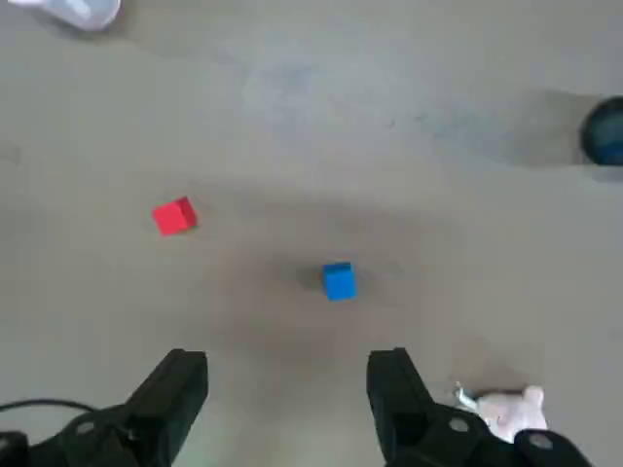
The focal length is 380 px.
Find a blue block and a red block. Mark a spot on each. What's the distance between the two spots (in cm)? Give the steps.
Blue block: at (338, 280), depth ≈ 46.4 cm
Red block: at (173, 217), depth ≈ 44.6 cm
Offset across the image ≈ 21.1 cm
Depth offset = 46.4 - 44.6 = 1.8 cm
Distance = sqrt(offset across the image^2 + depth offset^2) = sqrt(21.1^2 + 1.8^2) = 21.2 cm
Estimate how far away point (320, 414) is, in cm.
55.6
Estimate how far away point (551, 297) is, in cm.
50.4
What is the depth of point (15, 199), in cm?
47.2
